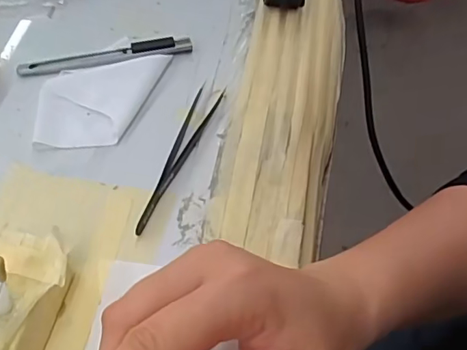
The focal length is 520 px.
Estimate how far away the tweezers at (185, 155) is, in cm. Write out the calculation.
Edge pixels: (220, 94), (140, 236)
Real size across the view ≈ 10.3 cm
Apparent size = √((220 - 140)² + (236 - 94)²) = 163 px
Depth = focal length · real size / apparent size = 520 · 10.3 / 163 = 32.9 cm
